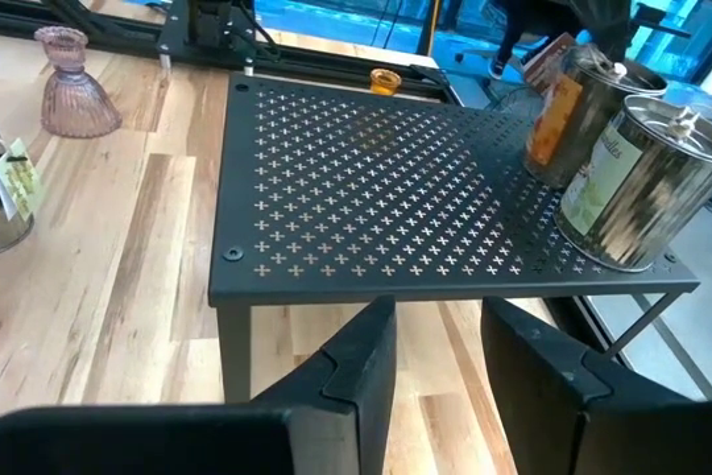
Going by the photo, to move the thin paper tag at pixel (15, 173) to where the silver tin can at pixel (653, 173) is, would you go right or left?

right

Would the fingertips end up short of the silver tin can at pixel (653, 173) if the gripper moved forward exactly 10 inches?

No

